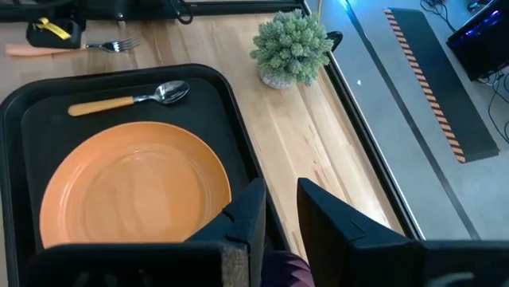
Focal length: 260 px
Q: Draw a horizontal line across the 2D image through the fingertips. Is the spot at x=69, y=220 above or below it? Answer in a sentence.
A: The spot at x=69, y=220 appears below the fingertips in the 2D image.
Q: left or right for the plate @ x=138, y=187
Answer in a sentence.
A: The lateral correction needed for the plate @ x=138, y=187 is to the left.
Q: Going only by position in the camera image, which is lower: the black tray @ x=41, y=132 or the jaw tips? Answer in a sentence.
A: In the camera image, the jaw tips appear lower than the black tray @ x=41, y=132.
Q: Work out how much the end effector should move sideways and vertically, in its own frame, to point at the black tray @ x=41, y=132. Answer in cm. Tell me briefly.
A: The gripper should go 34.7 cm left and 6.6 cm down.
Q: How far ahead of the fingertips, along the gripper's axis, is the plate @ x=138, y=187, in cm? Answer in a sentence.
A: Looking down the gripper's axis, the fingertips are behind the plate @ x=138, y=187 by 25.4 cm.
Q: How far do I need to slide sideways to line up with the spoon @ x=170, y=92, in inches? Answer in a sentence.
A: Taken left-right from the claw, the spoon @ x=170, y=92 is located 6.9 in left.
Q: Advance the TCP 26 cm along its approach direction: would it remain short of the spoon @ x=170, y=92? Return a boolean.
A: True
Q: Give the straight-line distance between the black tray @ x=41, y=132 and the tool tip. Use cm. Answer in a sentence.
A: Measured at the fingertips, my distance to the black tray @ x=41, y=132 is 45.0 cm.
